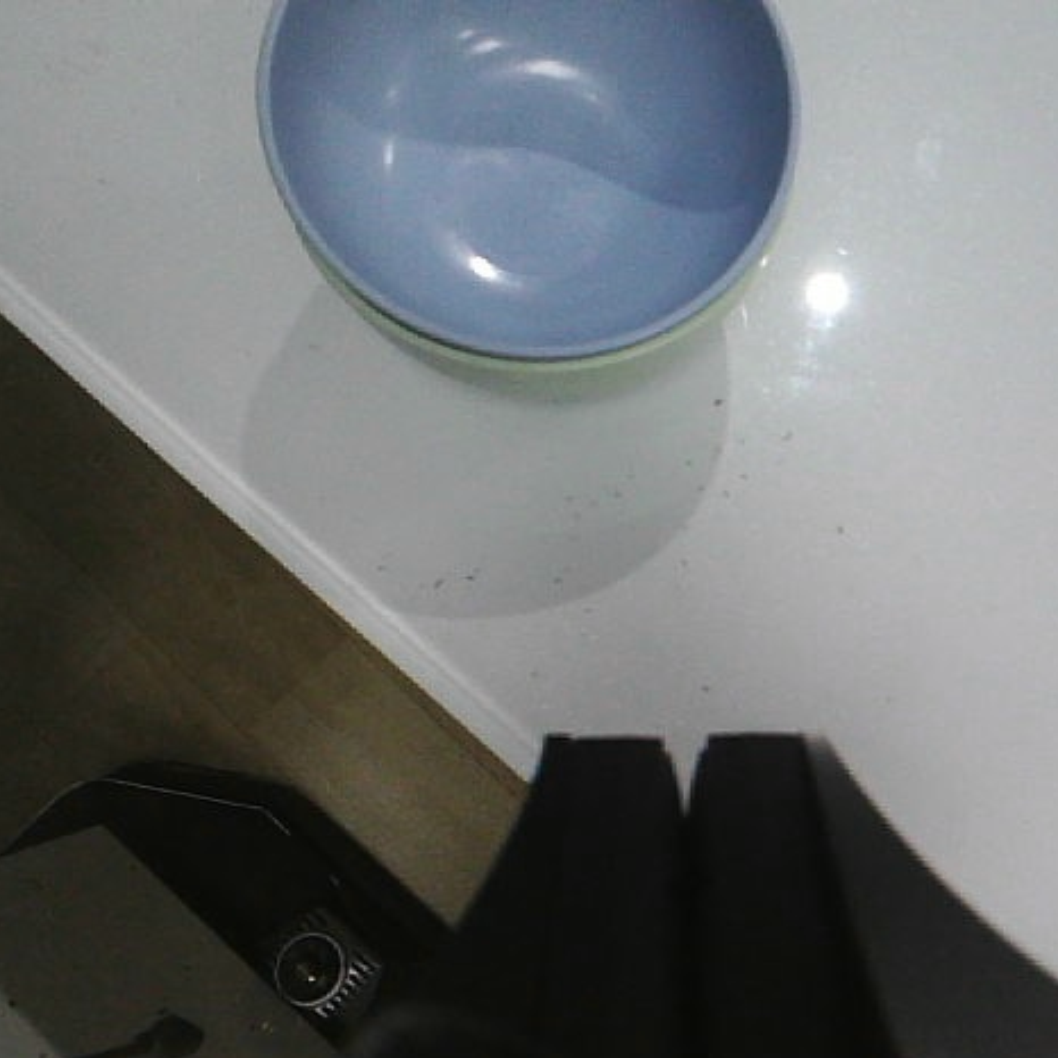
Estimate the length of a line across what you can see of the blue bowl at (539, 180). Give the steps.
True span ≈ 12.7 cm
Edges: (275, 180), (786, 180)
Span in pixels = 786 - 275 = 511 px
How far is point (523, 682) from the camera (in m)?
0.31
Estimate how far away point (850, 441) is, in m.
0.34
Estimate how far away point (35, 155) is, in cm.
35.9
